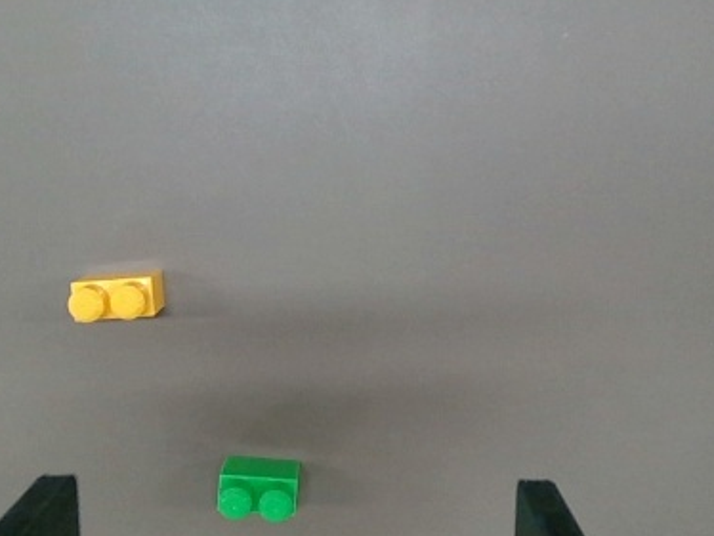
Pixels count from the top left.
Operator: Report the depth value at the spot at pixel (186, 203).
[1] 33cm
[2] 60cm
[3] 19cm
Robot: 2
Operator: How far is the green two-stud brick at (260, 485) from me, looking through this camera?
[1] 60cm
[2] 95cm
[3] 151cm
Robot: 1
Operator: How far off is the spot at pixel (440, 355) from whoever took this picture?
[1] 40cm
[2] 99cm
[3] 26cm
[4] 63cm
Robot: 4
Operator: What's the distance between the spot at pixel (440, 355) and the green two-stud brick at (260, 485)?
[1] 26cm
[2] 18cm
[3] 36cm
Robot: 2
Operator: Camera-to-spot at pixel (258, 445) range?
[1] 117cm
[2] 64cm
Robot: 2
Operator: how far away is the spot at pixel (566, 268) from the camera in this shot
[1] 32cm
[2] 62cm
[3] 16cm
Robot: 2
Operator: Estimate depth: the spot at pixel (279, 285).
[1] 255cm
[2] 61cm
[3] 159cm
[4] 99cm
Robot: 2
